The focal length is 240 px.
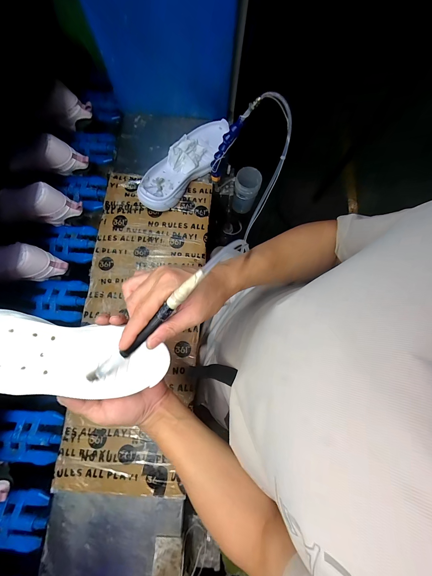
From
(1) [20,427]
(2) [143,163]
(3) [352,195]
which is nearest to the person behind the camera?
(1) [20,427]

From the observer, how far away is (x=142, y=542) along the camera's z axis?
42.0 centimetres

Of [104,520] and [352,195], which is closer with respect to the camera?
[104,520]

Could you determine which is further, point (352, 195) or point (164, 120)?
point (352, 195)

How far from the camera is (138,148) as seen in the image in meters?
0.605

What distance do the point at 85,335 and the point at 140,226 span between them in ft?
1.075

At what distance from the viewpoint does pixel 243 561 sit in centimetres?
28.8

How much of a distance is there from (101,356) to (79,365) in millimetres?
25

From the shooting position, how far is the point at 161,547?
41.9 centimetres

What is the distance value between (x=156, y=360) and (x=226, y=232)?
0.861 meters

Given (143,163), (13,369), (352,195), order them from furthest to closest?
1. (352,195)
2. (143,163)
3. (13,369)

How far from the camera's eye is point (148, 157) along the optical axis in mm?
605

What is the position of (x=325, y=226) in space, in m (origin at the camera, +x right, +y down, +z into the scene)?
(0.169, -0.094, 0.365)

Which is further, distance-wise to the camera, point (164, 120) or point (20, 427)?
point (164, 120)

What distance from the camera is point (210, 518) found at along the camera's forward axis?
0.304 metres

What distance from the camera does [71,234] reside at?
0.566 m

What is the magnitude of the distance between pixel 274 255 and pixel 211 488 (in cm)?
32.0

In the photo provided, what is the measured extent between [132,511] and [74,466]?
0.435ft

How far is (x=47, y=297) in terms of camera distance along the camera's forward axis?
0.536 m

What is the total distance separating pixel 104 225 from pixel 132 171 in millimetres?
158

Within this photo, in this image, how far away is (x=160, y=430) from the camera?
325 mm

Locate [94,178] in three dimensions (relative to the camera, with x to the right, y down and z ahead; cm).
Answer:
(-31.2, -28.1, 61.0)

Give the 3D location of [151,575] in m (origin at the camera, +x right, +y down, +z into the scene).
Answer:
(-0.112, 0.498, 0.411)
